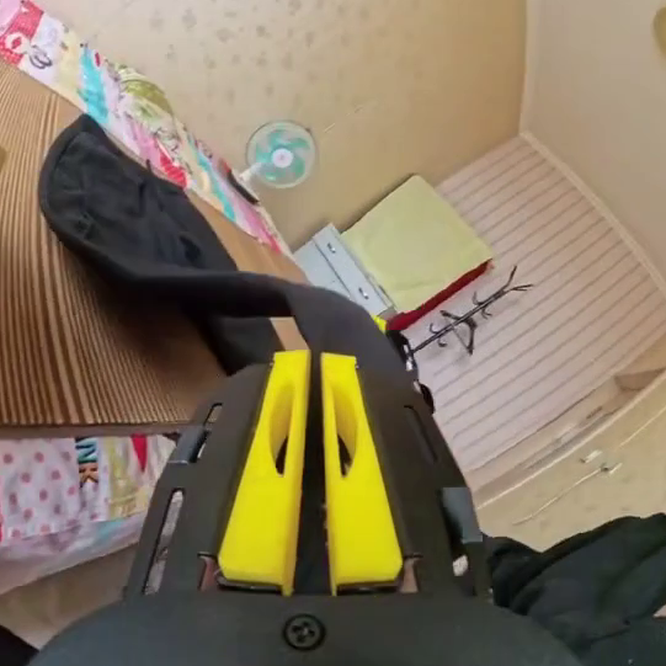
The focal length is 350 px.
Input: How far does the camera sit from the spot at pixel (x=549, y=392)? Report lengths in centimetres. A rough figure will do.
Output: around 250 cm
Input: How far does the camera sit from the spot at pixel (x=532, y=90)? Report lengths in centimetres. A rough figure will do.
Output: around 219 cm
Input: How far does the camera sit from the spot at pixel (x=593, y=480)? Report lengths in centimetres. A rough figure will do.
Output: around 114 cm
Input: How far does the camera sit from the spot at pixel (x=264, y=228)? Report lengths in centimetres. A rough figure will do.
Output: around 160 cm
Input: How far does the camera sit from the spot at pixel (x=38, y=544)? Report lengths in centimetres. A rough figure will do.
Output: around 21 cm
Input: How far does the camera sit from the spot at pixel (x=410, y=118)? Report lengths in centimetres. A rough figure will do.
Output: around 218 cm
